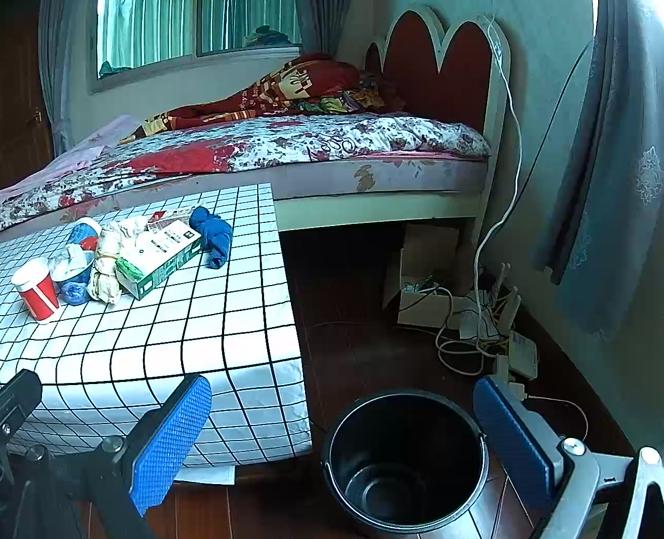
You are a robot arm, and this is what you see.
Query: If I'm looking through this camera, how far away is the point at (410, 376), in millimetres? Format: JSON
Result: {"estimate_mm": 780}
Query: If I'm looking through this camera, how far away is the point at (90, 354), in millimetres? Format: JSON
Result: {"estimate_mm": 278}
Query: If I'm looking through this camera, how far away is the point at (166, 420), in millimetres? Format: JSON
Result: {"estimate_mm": 80}
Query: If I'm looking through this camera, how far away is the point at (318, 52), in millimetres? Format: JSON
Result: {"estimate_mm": 1753}
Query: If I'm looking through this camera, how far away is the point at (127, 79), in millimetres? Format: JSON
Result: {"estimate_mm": 1588}
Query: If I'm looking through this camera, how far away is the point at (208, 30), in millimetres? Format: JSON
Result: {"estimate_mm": 1635}
